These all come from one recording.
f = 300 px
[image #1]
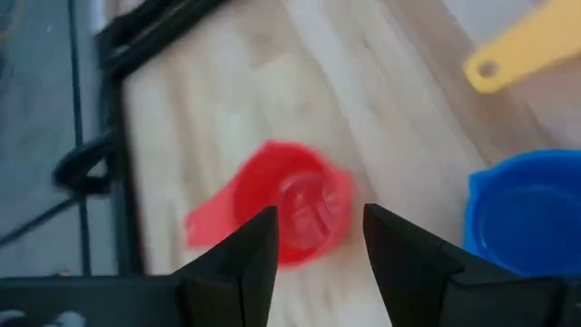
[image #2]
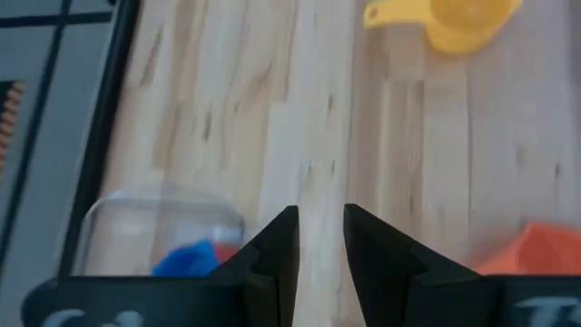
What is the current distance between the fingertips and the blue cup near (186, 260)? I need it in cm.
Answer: About 22.0cm from the blue cup near (186, 260).
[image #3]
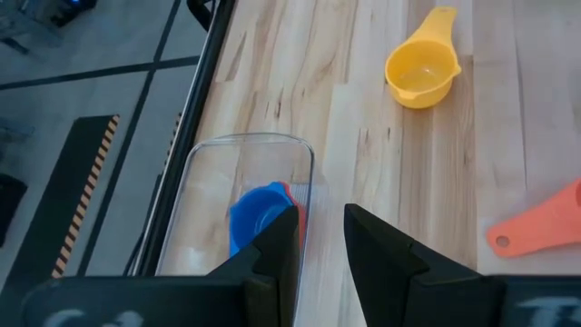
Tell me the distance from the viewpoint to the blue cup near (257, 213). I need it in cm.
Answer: It's 35.6cm away.
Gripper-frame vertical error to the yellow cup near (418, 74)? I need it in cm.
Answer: About 3.8cm up.
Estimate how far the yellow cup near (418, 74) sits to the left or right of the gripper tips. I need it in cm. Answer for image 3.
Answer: 14.9cm to the right to line up with the yellow cup near (418, 74).
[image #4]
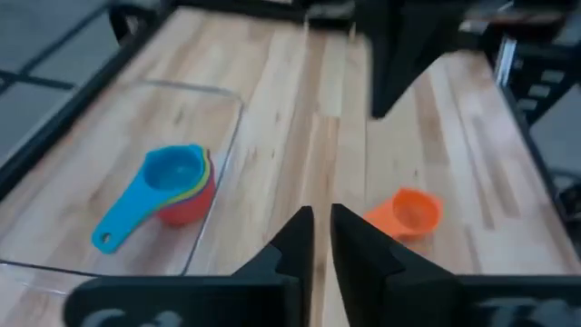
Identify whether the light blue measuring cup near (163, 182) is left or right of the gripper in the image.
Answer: I'd say left.
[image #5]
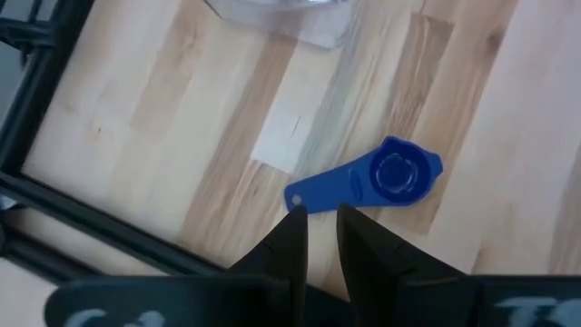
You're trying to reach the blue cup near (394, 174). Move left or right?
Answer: The answer is right.
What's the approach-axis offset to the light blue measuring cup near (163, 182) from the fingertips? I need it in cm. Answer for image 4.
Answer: 19.8cm from the fingertips.
